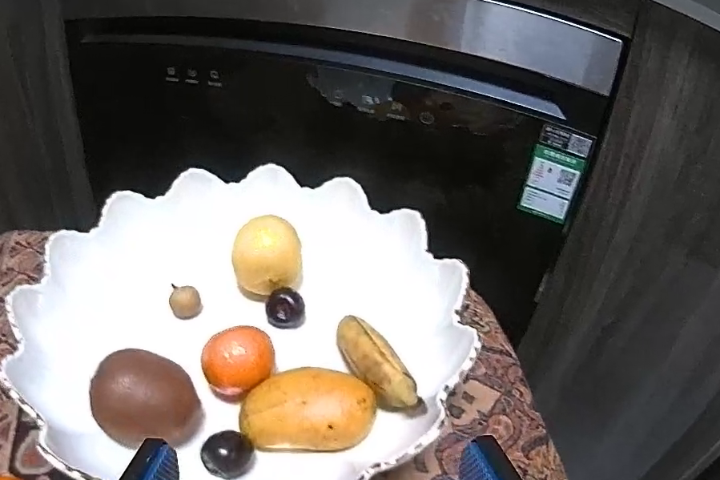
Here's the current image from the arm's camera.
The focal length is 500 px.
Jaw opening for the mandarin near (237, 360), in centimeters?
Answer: About 4.4 cm.
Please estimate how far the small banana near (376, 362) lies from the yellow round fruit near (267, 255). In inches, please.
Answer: About 4.5 in.
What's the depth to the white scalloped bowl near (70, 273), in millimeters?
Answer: About 314 mm.
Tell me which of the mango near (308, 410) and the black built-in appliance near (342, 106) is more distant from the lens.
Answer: The black built-in appliance.
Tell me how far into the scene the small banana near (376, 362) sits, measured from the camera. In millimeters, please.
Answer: About 277 mm.
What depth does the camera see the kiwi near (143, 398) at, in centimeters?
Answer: About 24.6 cm.
